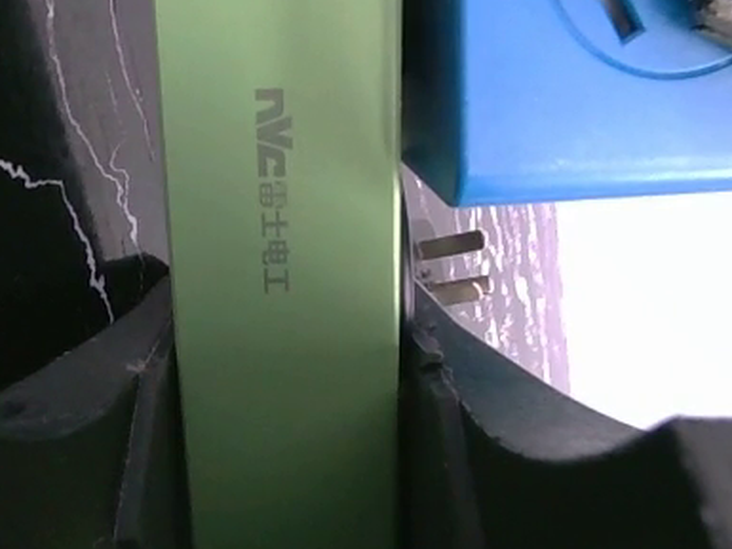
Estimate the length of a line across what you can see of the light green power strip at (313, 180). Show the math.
Physical size ≈ 2.8 cm
Edge pixels: (168, 180), (396, 180)
Apparent size = 396 - 168 = 228 px
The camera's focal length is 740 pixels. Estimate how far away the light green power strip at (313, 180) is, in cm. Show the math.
Depth = focal length * physical size / apparent size = 740 * 2.8 / 228 = 9.1 cm
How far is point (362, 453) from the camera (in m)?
0.099
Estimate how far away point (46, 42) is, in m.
0.120
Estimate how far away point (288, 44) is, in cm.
8.8
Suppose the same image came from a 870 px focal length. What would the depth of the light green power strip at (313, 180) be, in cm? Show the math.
Depth = focal length * physical size / apparent size = 870 * 2.8 / 228 = 10.7 cm
